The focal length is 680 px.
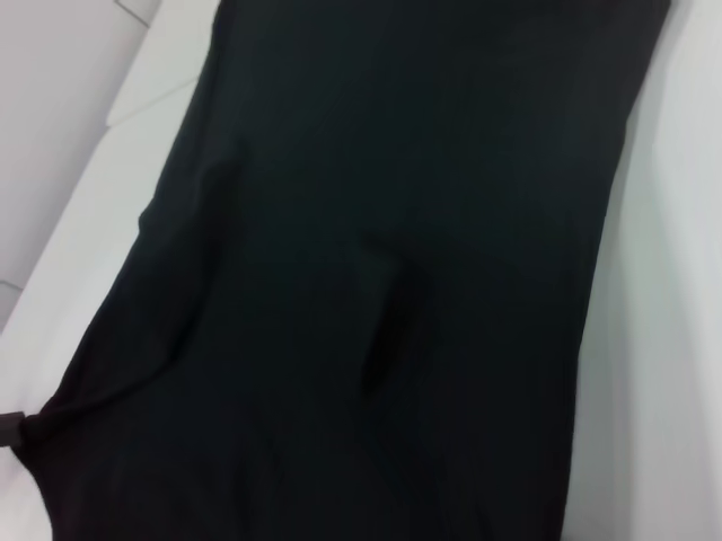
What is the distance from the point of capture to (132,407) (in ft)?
1.491

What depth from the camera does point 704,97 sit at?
0.940ft

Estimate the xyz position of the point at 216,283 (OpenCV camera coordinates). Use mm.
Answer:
(-100, 7, 450)

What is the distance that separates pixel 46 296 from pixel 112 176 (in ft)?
0.477

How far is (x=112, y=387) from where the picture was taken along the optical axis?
0.482 meters

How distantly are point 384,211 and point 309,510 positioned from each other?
0.516 feet

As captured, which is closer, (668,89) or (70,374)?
(668,89)

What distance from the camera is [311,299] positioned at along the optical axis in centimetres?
37.9

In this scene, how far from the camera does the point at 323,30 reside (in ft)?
1.695

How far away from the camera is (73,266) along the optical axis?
69.7 cm

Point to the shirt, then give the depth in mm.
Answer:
[395,225], 360 mm

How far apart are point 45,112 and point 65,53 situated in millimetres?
83

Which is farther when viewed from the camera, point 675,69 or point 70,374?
point 70,374

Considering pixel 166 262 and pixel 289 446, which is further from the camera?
pixel 166 262

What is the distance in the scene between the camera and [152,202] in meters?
0.595

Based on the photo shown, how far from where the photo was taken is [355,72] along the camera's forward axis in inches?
17.65

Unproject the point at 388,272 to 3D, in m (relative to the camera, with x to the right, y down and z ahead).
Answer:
(0.010, 0.000, 0.341)

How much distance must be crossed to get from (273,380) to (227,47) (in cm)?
39.4
